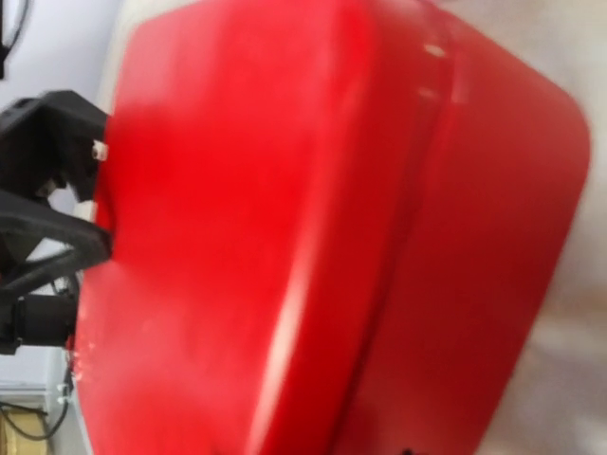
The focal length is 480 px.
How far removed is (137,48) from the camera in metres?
0.189

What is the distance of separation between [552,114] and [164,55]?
125 millimetres

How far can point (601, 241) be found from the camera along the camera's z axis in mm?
97

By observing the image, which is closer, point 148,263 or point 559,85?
point 559,85

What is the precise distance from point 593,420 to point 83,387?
20.7 cm

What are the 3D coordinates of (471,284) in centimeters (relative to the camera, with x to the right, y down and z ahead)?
(3.4, 1.1, 9.2)

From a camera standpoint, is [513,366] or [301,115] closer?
[301,115]

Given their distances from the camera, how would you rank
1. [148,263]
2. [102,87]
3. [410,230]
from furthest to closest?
[102,87] > [148,263] > [410,230]

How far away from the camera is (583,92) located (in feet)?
0.338

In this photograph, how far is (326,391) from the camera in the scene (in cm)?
8.2

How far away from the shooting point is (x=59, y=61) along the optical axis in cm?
65.2

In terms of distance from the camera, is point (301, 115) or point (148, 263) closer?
point (301, 115)

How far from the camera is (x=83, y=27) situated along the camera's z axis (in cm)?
65.6

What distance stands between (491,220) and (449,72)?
0.030 m

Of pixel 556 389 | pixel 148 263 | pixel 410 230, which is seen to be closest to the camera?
pixel 410 230

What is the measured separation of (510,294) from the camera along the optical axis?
9.9 centimetres

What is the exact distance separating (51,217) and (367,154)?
158mm

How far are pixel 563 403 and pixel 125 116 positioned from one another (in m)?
0.180

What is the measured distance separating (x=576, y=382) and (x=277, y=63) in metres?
0.096

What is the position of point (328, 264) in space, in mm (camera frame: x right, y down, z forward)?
(5, 6, 76)

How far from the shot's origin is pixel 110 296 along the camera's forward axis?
0.180m

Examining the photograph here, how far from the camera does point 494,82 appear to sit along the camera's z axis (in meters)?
0.081

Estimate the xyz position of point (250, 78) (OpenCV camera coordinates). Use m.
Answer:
(-0.011, -0.033, 0.105)
